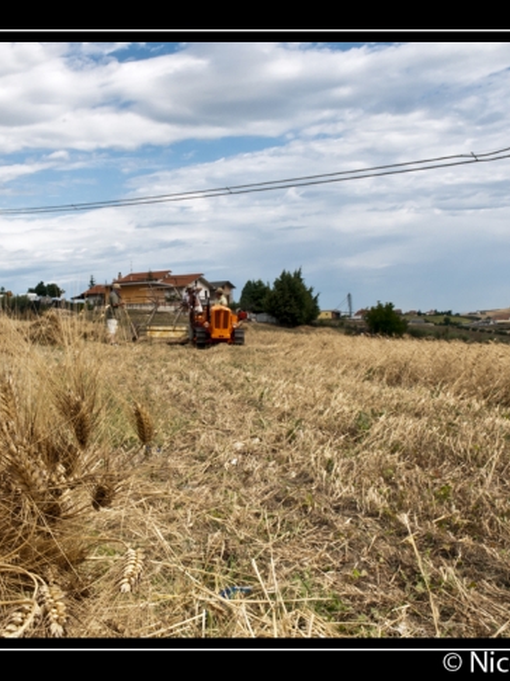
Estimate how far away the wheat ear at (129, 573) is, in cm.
289.4
